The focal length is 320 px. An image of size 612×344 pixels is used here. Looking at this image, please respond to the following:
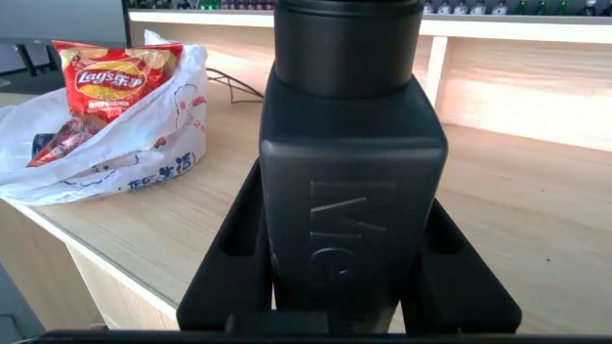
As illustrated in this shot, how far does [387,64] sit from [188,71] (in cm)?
43.8

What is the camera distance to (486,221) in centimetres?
35.6

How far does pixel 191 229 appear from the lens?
339 millimetres

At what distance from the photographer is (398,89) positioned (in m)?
0.071

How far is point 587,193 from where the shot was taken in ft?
1.269

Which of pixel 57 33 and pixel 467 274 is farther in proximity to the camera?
pixel 57 33

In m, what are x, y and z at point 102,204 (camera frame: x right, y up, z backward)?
(-0.237, -0.038, -0.370)

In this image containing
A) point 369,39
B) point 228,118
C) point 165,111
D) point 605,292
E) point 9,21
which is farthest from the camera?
point 9,21

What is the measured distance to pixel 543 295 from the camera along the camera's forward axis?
0.277 m

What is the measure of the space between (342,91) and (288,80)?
0.50 inches

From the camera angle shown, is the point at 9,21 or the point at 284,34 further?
the point at 9,21

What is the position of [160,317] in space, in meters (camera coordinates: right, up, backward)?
(-0.134, -0.134, -0.294)

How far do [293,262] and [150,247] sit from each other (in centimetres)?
28.5

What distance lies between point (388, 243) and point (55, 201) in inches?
16.11

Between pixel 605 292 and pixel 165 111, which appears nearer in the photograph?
pixel 605 292

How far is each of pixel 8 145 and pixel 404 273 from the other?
0.508m

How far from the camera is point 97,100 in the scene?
38.2 centimetres

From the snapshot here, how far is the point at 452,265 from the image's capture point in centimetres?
8.0

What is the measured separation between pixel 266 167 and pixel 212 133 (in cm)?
50.7

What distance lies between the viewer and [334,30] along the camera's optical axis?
6.0 centimetres

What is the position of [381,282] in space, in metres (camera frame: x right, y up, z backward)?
(0.020, -0.029, -0.083)

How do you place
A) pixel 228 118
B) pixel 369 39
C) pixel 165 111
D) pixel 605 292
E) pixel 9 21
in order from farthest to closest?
pixel 9 21, pixel 228 118, pixel 165 111, pixel 605 292, pixel 369 39

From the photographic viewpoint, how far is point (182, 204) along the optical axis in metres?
0.373
